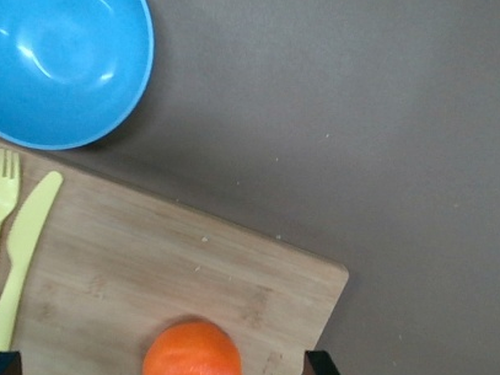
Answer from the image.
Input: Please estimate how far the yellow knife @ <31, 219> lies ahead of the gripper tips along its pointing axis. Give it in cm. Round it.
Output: About 19 centimetres.
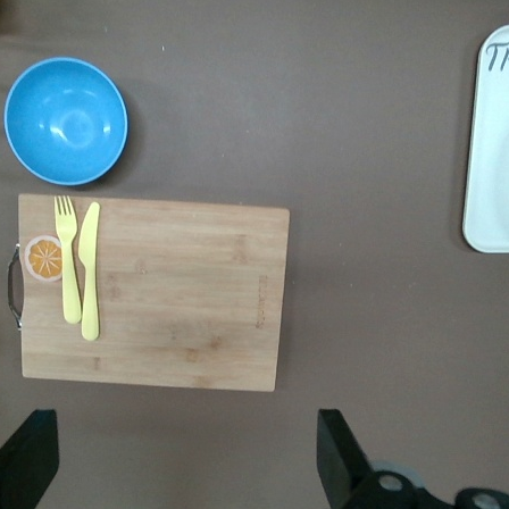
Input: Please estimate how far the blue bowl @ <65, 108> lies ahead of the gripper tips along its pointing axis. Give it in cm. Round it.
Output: About 36 centimetres.
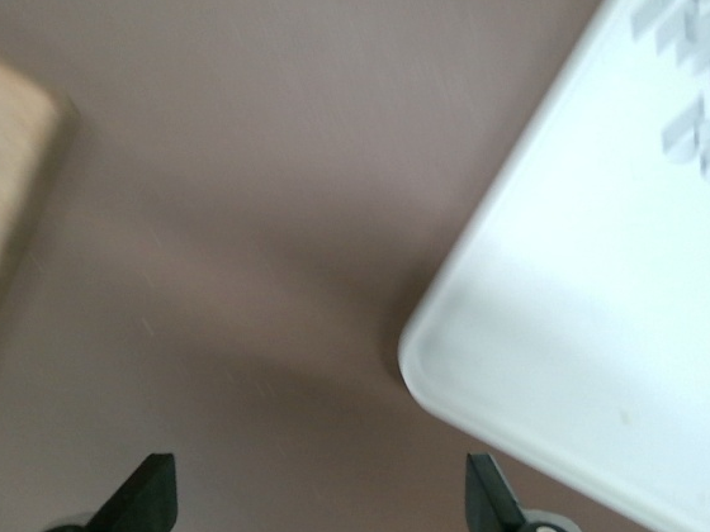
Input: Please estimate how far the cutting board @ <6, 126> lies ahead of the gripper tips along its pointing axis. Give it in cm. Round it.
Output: About 10 centimetres.
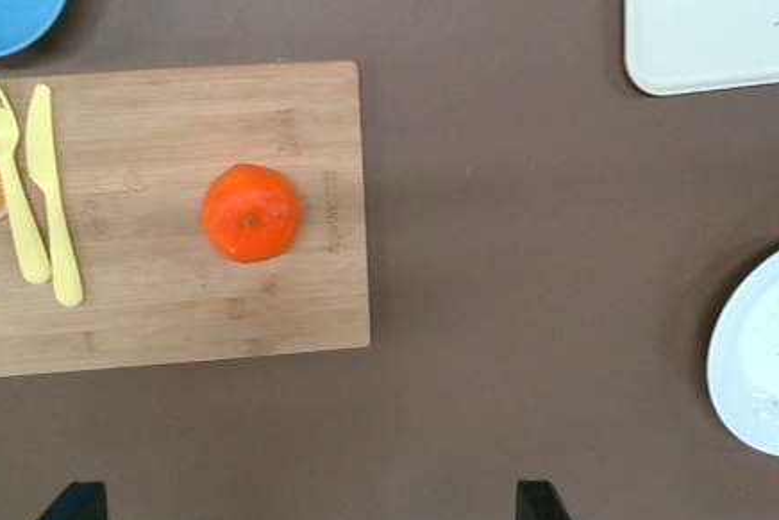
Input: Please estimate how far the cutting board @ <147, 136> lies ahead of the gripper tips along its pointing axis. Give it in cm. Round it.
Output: About 37 centimetres.
